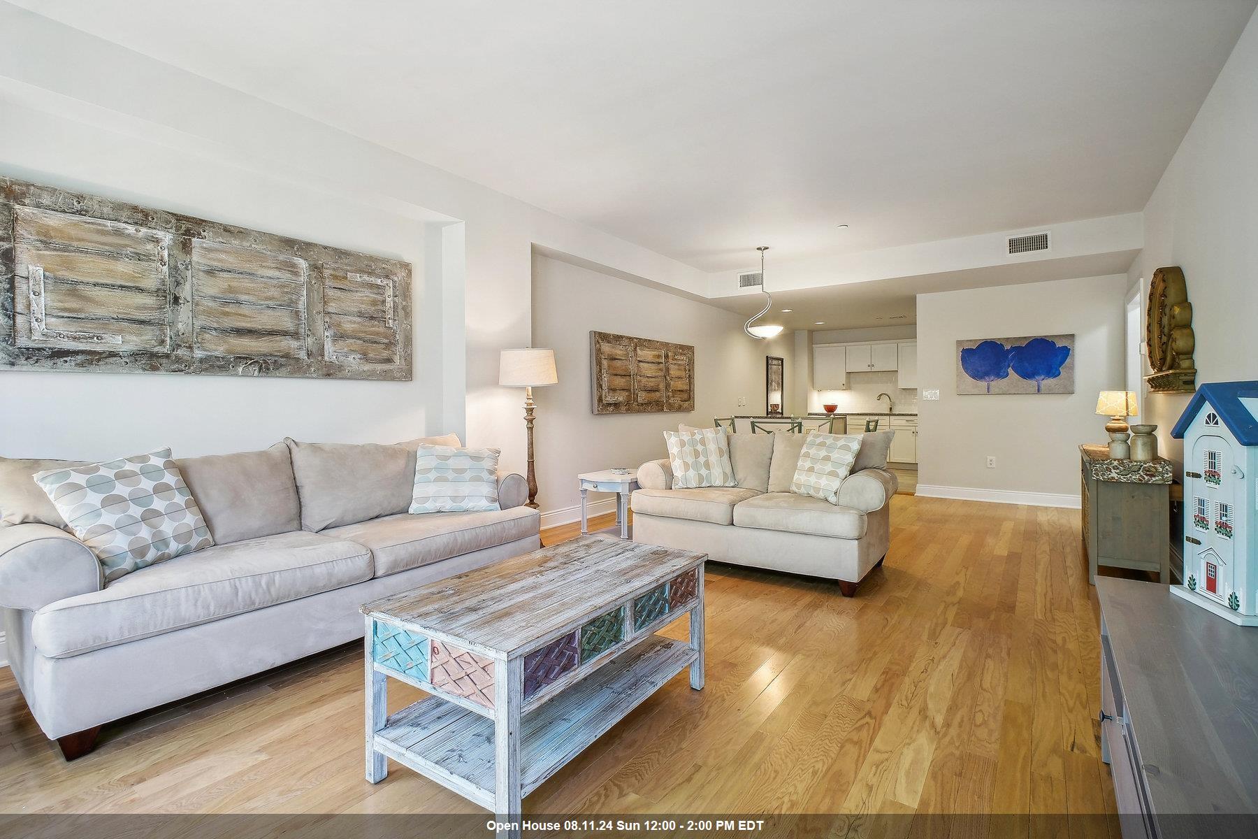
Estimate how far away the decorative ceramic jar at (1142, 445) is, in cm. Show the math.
Endpoints: (1144, 423), (1144, 461)
True size ≈ 20.6 cm
Size in pixels = 461 - 423 = 38 px
Focal length ≈ 610 px
Depth = focal length * true size / size in pixels = 610 * 20.6 / 38 = 330.7 cm
